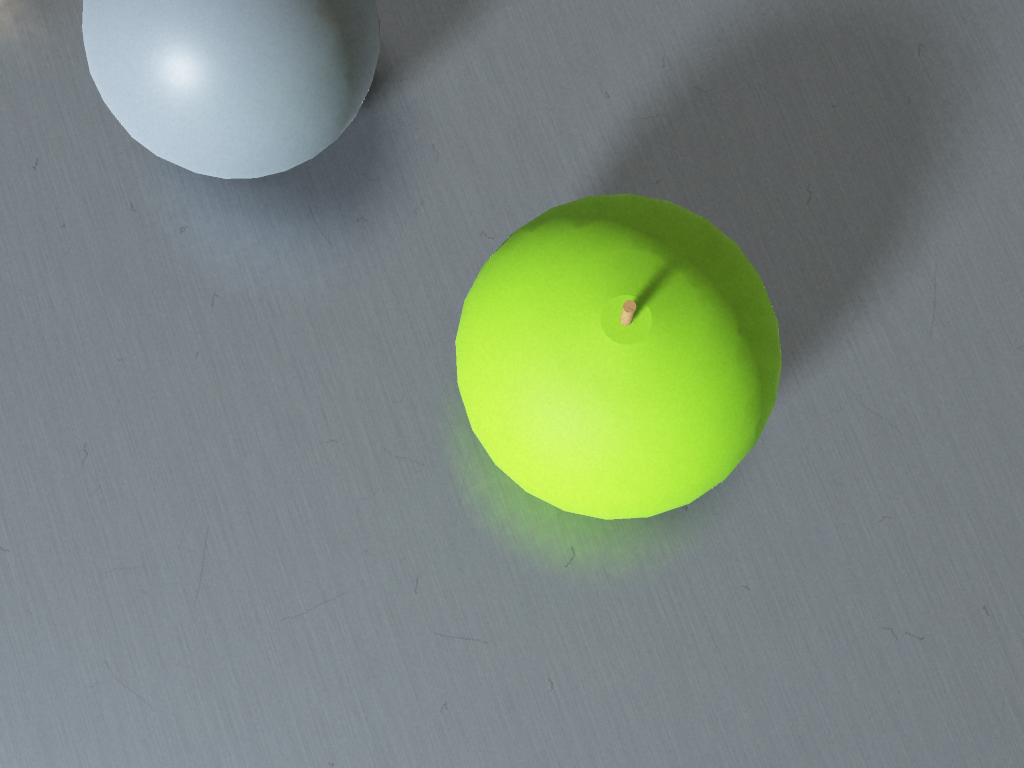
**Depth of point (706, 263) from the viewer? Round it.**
31 cm.

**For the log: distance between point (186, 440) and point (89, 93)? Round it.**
approx 9 cm

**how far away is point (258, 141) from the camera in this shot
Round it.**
About 33 cm from the camera.

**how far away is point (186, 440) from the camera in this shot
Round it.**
About 36 cm.

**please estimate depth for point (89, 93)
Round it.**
Point (89, 93) sits about 38 cm away.

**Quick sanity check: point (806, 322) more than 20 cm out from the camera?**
Yep.

